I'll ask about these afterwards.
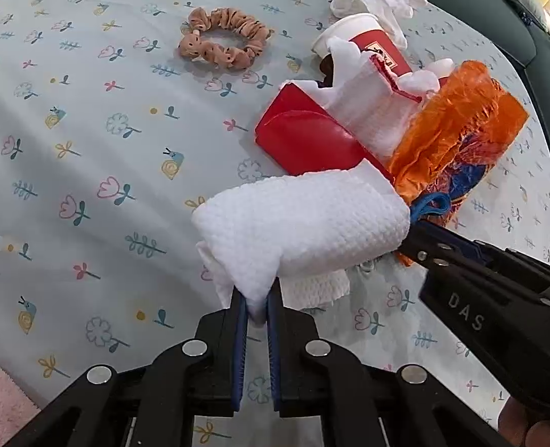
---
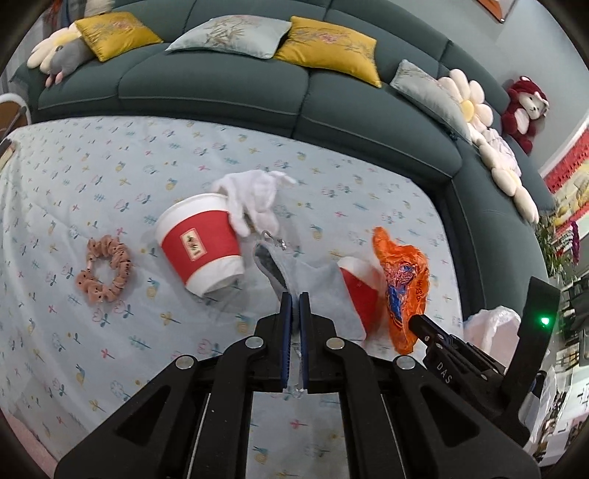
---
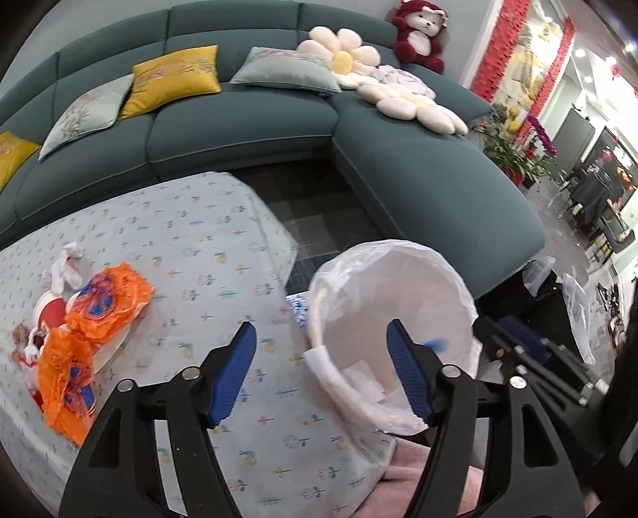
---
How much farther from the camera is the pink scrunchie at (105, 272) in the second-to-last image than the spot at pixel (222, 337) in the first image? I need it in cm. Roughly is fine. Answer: 9cm
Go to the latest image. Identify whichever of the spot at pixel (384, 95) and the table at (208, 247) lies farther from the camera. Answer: The spot at pixel (384, 95)
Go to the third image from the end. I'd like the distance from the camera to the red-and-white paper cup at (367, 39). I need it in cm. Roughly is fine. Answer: Approximately 22cm
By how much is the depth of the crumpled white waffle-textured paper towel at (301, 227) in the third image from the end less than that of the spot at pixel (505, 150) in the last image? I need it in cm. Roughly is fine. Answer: 115cm
